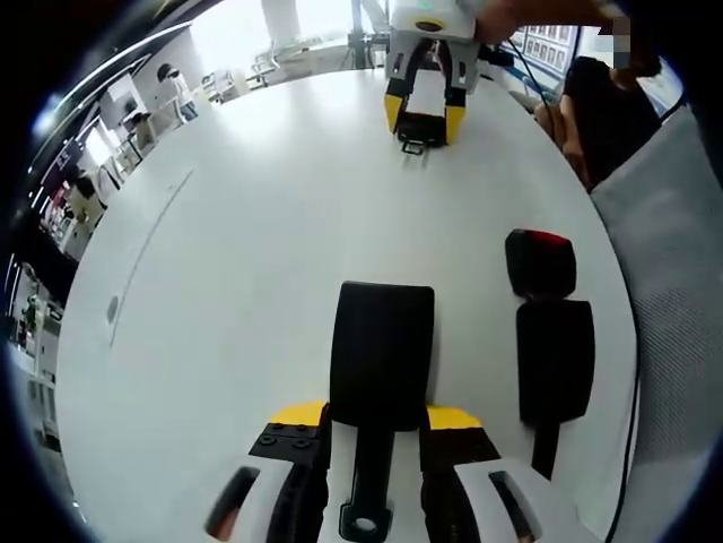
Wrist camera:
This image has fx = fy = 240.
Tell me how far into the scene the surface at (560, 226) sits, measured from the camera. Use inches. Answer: about 6.8 inches
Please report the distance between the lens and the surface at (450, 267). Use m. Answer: about 0.164 metres
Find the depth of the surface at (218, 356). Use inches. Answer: about 5.8 inches
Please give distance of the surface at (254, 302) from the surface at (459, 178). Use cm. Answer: about 21.1 centimetres
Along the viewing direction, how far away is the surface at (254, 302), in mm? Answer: about 163 millimetres
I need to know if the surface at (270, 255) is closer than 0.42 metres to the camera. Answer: yes
